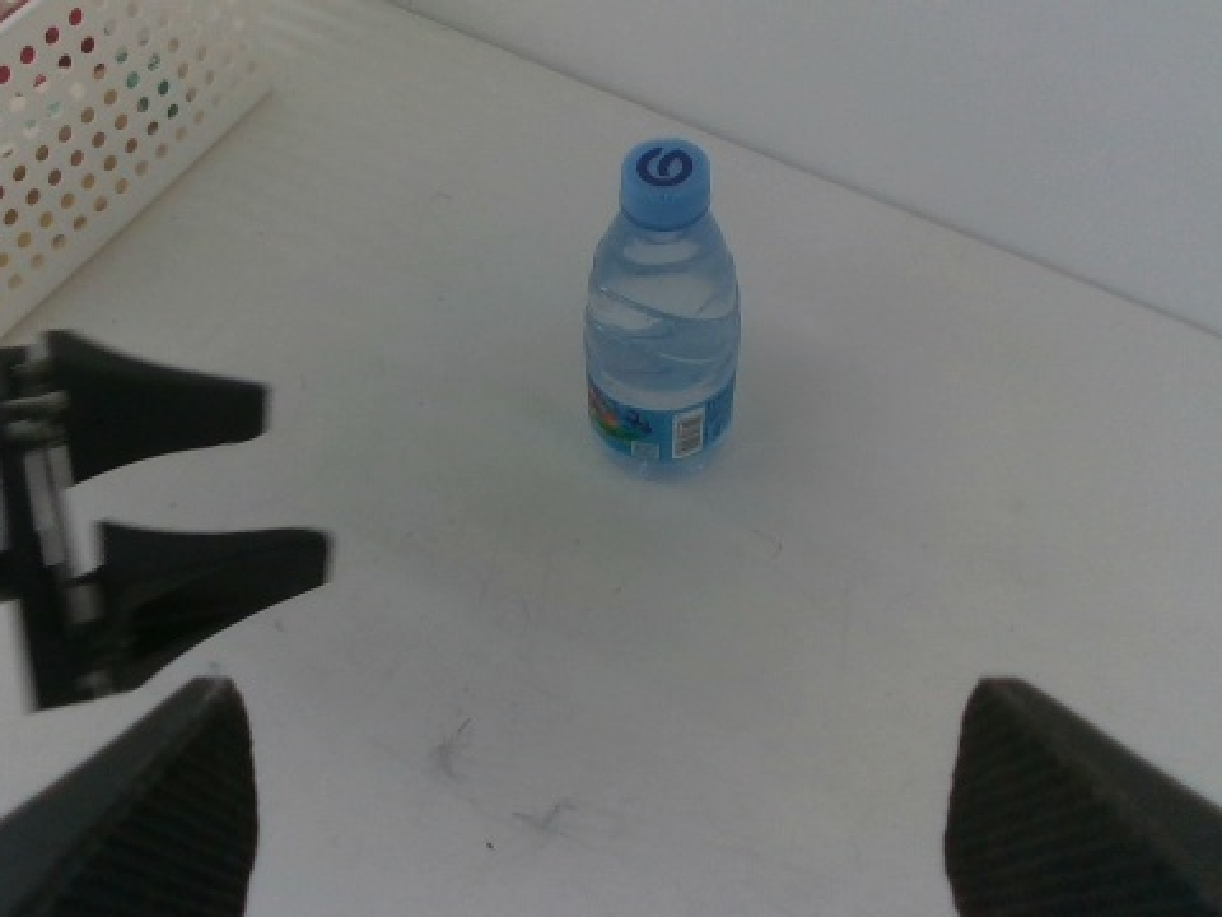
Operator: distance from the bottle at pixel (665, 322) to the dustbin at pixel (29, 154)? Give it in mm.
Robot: 320
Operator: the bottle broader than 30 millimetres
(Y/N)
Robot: Y
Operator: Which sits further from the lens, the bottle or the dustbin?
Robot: dustbin
